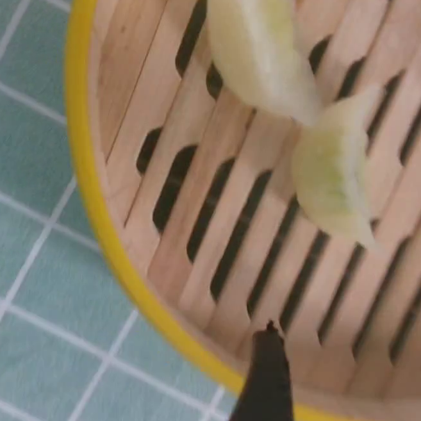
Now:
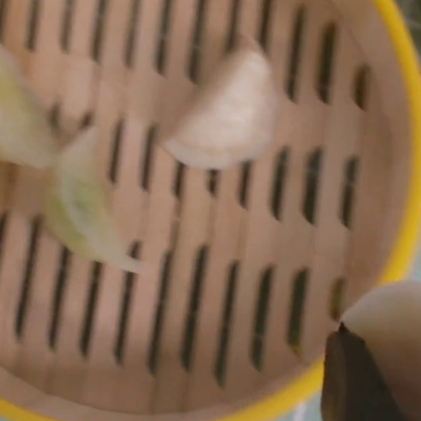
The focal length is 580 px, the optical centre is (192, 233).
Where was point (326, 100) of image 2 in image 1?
out of view
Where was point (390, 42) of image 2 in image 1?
out of view
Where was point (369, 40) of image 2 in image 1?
out of view
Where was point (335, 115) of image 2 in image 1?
out of view
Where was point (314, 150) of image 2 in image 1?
out of view
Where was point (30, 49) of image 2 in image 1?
out of view
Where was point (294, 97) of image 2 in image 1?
out of view
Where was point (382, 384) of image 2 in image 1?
on the gripper
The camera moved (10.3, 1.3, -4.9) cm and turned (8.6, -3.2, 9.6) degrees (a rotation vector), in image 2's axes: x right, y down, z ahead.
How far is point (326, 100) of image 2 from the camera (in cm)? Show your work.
Same point in image 1: out of view, so can't triangulate
Estimated depth: about 23.8 cm
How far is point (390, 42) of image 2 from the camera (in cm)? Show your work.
Same point in image 1: out of view, so can't triangulate
Estimated depth: about 20.7 cm
